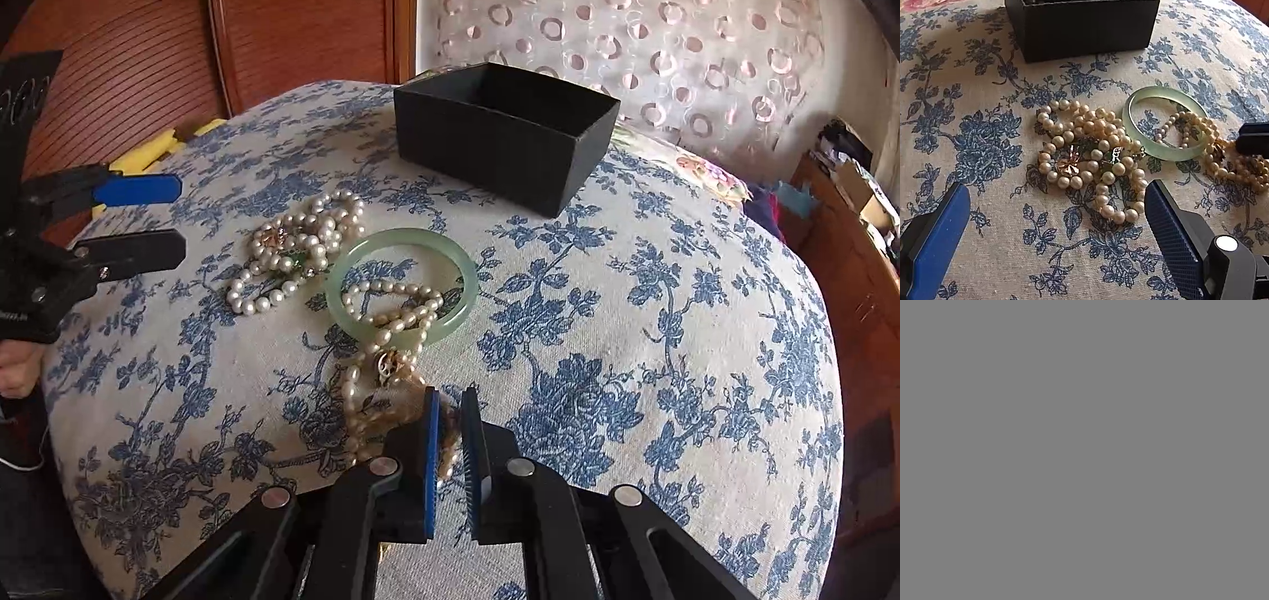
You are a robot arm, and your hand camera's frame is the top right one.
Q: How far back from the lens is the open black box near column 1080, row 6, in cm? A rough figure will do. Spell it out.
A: twenty-two centimetres
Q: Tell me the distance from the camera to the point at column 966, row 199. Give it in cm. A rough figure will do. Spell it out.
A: eleven centimetres
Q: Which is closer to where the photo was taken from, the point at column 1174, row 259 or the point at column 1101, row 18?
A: the point at column 1174, row 259
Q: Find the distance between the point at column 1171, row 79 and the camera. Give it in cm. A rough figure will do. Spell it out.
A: twenty-five centimetres
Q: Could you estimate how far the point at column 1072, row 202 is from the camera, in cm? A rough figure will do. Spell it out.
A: seventeen centimetres
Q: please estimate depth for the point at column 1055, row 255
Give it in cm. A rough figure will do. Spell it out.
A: fifteen centimetres
